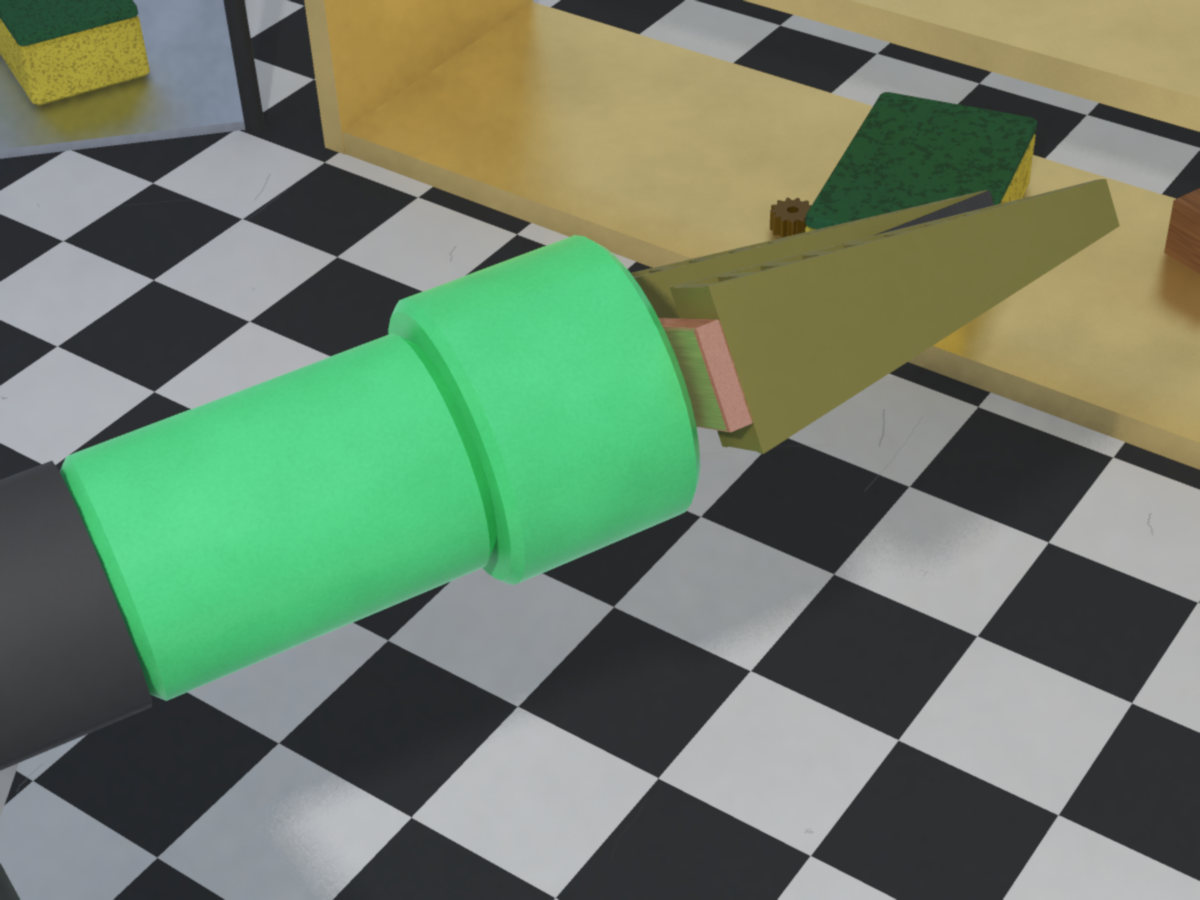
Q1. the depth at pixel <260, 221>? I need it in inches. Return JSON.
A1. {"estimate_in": 37.2}

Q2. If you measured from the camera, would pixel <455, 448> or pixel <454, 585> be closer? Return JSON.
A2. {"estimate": "pixel <455, 448>"}

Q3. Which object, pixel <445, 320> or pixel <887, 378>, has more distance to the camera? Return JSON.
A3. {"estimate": "pixel <887, 378>"}

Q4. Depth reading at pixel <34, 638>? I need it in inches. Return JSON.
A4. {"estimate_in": 14.7}

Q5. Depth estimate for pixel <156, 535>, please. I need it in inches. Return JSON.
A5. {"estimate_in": 15.0}

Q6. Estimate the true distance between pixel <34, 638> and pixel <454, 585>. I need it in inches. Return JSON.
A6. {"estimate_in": 15.0}

